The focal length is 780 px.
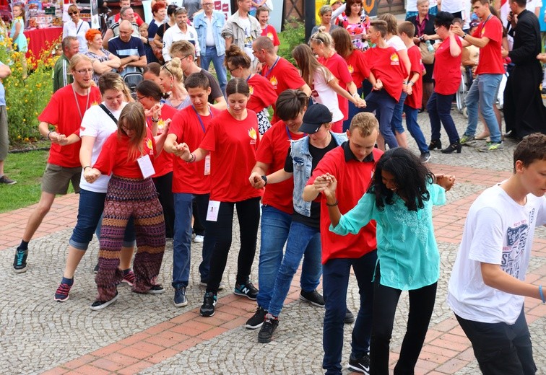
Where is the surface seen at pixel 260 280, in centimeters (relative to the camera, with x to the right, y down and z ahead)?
(-10, 71, 592)

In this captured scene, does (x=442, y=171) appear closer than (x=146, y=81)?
No

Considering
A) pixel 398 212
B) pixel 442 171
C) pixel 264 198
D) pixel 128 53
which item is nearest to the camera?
pixel 398 212

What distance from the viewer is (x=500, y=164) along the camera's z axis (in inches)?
424

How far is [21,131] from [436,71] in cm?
658

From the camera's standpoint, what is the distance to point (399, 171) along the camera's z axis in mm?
4223

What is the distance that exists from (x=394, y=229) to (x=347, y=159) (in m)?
0.61

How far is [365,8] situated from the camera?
67.5 feet

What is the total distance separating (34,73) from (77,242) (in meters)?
7.07

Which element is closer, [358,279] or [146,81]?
[358,279]

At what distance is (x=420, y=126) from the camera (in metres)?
13.5

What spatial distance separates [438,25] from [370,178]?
274 inches

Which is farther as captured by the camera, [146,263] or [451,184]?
[146,263]

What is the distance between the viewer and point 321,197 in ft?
17.4

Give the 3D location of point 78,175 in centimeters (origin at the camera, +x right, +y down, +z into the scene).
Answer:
(-182, -11, 723)

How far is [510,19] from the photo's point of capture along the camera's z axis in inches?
468

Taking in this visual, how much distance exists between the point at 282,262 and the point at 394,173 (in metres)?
1.70

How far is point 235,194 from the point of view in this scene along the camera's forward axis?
6.04 metres

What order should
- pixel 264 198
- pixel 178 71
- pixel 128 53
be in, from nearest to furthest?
1. pixel 264 198
2. pixel 178 71
3. pixel 128 53

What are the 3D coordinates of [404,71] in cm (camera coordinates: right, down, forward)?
(179, -158, 1054)

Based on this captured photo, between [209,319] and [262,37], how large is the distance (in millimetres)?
3539

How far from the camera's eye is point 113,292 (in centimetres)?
641

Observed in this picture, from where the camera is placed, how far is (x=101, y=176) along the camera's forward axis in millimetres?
6391
